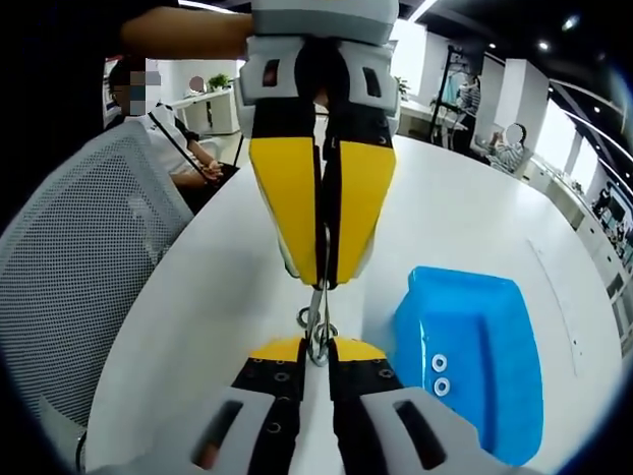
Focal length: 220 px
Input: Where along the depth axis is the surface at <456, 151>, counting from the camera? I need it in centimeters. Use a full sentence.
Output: The depth of the surface at <456, 151> is 184.6 cm.
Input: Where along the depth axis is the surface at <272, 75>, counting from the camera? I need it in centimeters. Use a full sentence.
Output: The depth of the surface at <272, 75> is 7.3 cm.
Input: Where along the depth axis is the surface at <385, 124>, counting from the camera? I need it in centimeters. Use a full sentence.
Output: The depth of the surface at <385, 124> is 7.3 cm.
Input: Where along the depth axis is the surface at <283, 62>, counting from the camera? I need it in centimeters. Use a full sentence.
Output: The depth of the surface at <283, 62> is 7.5 cm.
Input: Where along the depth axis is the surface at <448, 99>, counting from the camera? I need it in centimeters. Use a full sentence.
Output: The depth of the surface at <448, 99> is 122.0 cm.
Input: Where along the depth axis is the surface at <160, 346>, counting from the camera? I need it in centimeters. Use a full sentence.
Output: The depth of the surface at <160, 346> is 12.6 cm.
